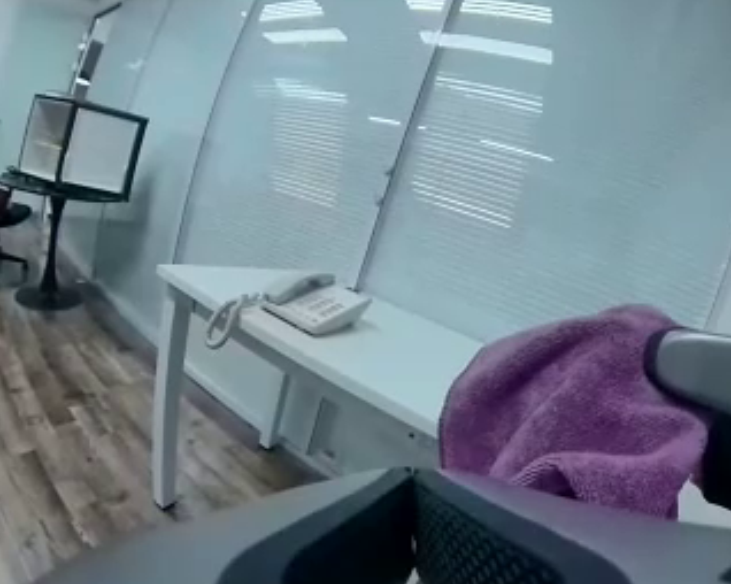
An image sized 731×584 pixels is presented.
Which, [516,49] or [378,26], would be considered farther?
[378,26]

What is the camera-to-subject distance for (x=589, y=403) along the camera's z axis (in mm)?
119

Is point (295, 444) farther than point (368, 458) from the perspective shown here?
Yes

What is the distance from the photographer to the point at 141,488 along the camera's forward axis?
3.240 ft

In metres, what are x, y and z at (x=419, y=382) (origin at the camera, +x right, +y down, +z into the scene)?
(0.093, 0.161, 0.593)

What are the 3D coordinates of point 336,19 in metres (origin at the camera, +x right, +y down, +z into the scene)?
(-0.151, -1.158, 1.274)

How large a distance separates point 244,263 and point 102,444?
3.022ft

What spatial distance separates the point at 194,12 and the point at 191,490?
102.02 inches

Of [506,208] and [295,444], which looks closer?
[506,208]

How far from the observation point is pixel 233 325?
0.64 m

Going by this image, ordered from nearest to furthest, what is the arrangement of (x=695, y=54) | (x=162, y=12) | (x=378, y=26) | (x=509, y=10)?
(x=695, y=54) < (x=509, y=10) < (x=378, y=26) < (x=162, y=12)

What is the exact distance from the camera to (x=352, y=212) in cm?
124.1

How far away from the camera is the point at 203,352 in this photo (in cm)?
166.2

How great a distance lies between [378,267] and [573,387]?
1.10 m

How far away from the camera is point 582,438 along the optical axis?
4.59 inches

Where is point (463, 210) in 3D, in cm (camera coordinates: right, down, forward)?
(30.7, -26.3, 105.9)

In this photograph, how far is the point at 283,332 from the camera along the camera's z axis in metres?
0.64

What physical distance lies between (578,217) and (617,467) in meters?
0.99

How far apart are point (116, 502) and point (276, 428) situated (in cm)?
66.8

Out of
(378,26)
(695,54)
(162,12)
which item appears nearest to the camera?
(695,54)

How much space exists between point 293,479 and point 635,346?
1410mm

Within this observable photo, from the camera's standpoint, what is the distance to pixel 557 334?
0.455 ft

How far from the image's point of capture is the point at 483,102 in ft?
3.32
